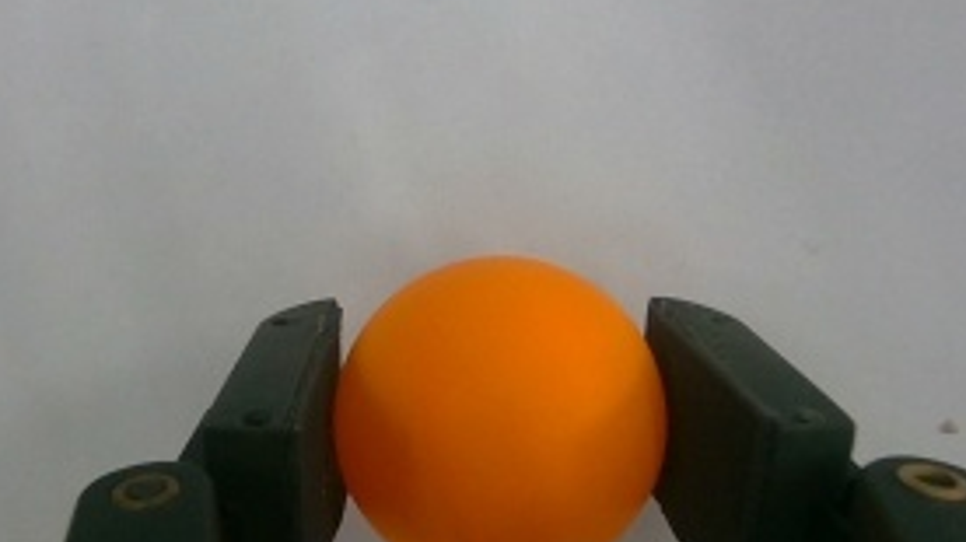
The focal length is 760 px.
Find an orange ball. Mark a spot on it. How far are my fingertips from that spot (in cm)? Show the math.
Where the fingertips would meet: pixel (499, 421), depth ≈ 11.2 cm
Orange ball: pixel (498, 414), depth ≈ 8.2 cm
Forward = object depth - fingertip depth = 8.2 - 11.2 = -3.0 cm
Right of the fingertips ≈ -0.2 cm
Down from the fingertips ≈ -0.3 cm
Straight-line distance = √(forward² + right² + down²) = √((-3.0)² + (-0.2)² + (-0.3)²) = 3.0 cm
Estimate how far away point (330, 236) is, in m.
0.120
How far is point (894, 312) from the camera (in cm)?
11.7
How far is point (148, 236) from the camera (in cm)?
12.1
